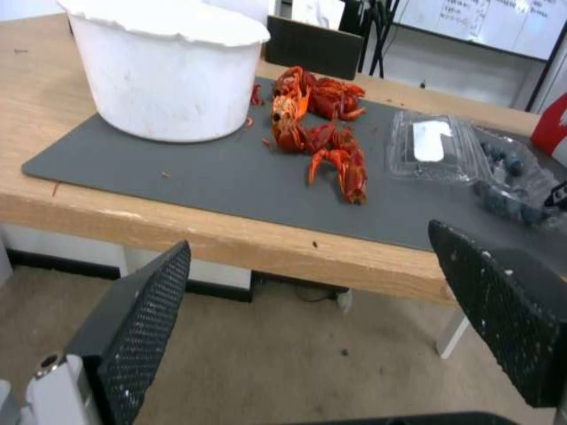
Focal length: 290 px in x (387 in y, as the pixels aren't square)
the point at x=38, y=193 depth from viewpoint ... 23 cm.
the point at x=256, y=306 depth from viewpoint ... 118 cm.
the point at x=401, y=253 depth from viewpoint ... 25 cm.
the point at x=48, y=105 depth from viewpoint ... 33 cm.
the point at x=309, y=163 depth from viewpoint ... 34 cm.
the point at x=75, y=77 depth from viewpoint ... 41 cm.
